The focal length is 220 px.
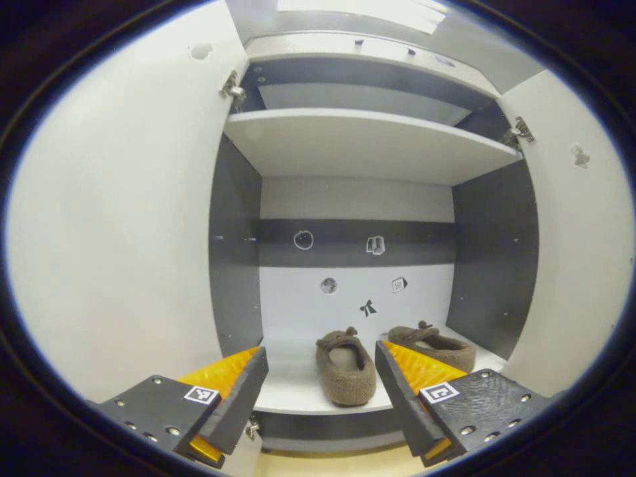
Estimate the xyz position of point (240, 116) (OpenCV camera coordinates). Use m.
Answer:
(-0.102, -0.186, 0.225)

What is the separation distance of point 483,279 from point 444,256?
0.147m

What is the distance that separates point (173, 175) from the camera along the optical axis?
5.41 inches

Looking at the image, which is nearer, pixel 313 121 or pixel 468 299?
pixel 313 121

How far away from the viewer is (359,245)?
48.2cm

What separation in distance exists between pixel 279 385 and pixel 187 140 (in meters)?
0.400

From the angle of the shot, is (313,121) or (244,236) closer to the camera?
(313,121)

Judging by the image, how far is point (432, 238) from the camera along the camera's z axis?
489mm

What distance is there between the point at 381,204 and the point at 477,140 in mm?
288

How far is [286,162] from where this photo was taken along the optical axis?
0.397 metres

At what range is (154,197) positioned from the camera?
118 millimetres

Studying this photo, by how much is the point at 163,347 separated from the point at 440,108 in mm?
635

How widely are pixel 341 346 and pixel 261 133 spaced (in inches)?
16.41

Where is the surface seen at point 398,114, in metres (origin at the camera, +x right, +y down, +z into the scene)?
(0.195, -0.339, 0.402)

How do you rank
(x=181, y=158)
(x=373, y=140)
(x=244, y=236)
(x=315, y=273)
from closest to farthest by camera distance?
1. (x=181, y=158)
2. (x=373, y=140)
3. (x=244, y=236)
4. (x=315, y=273)

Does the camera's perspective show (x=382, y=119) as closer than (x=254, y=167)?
Yes

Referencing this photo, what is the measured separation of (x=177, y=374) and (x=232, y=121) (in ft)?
1.094

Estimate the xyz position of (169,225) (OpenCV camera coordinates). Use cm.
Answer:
(-11.9, -1.2, 13.9)

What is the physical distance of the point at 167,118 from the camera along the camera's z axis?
109 millimetres

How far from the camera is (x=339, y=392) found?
0.690 ft

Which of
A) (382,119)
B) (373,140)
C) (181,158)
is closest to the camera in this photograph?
(181,158)

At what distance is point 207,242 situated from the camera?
0.204 metres

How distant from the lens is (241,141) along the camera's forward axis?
0.958ft
